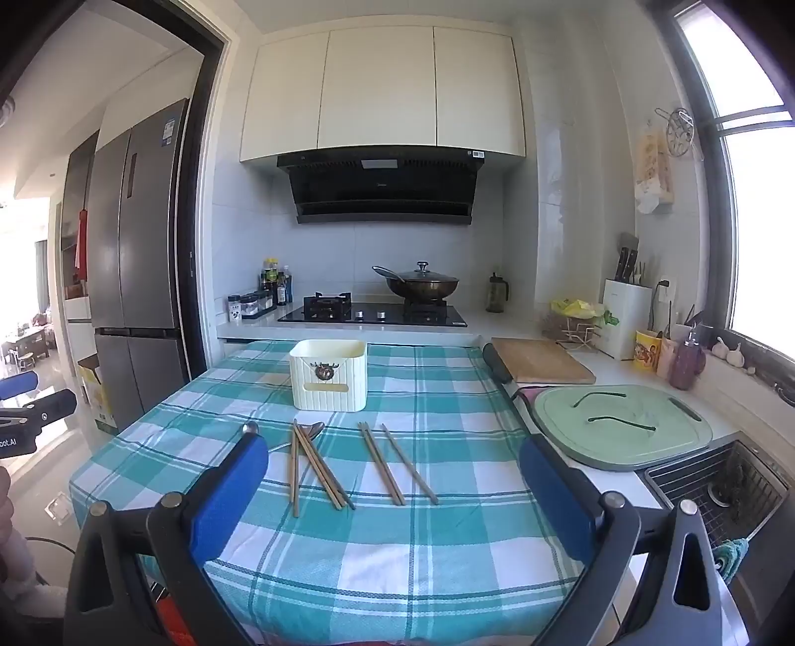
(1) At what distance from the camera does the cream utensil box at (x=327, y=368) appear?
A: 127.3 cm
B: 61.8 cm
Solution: B
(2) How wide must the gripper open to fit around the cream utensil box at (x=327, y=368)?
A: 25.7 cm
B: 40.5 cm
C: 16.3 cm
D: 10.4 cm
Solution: C
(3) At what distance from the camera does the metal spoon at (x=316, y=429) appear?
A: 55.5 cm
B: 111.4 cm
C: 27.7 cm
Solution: A
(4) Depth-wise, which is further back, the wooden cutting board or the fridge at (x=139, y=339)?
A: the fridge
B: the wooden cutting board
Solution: A
